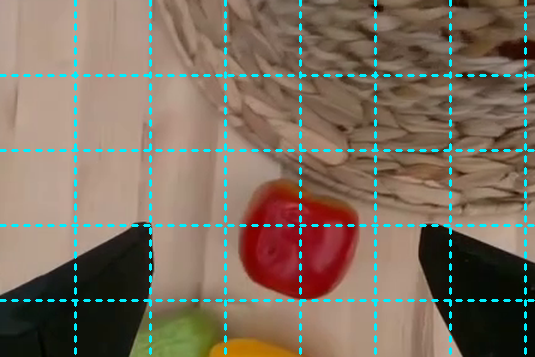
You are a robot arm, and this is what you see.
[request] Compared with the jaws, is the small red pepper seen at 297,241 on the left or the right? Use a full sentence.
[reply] To grasp the small red pepper seen at 297,241, the jaws have to slide right.
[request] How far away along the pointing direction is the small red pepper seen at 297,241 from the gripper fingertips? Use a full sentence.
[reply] To be level with the small red pepper seen at 297,241, the gripper must still advance 3.1 inches.
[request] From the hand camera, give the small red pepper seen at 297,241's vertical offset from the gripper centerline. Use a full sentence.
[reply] According to the wrist camera, the small red pepper seen at 297,241 sits relative to the claw's center line at 1.9 inches down.
